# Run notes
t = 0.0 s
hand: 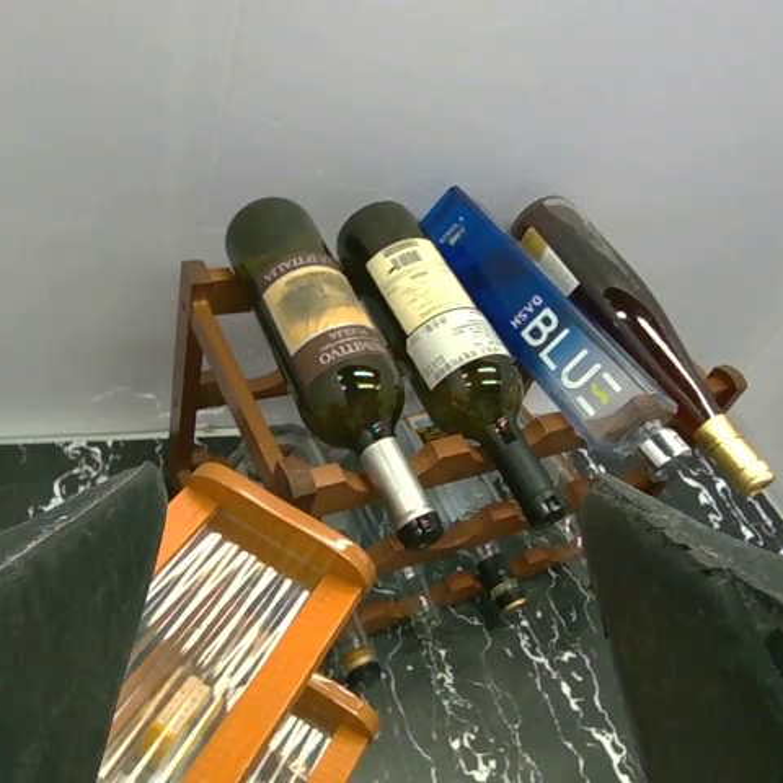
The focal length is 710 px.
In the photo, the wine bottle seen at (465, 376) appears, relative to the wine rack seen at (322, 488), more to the right.
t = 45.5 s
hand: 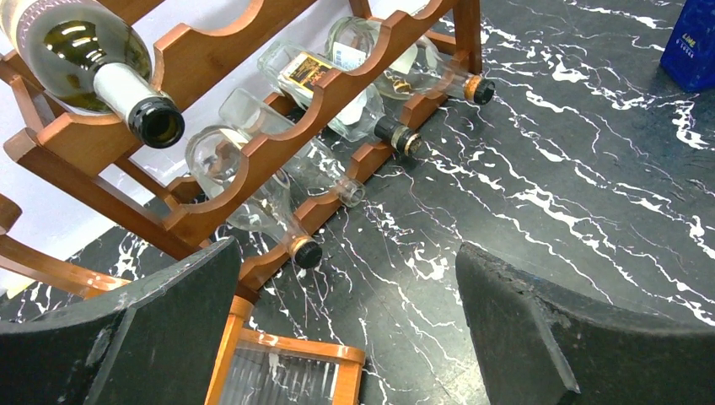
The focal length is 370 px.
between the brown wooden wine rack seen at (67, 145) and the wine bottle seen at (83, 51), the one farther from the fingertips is the wine bottle.
